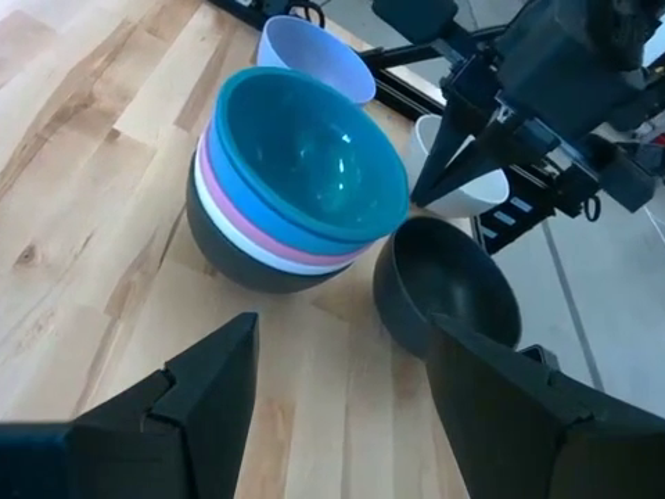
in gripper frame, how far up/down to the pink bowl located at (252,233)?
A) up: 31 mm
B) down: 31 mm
B

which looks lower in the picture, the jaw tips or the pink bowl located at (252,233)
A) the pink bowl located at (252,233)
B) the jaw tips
B

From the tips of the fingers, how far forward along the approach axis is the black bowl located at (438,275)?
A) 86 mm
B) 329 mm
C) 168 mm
B

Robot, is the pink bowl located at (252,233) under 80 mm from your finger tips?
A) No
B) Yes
A

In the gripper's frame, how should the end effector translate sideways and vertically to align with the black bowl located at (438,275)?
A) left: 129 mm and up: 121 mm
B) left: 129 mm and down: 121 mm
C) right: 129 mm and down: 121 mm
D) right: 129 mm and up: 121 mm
C

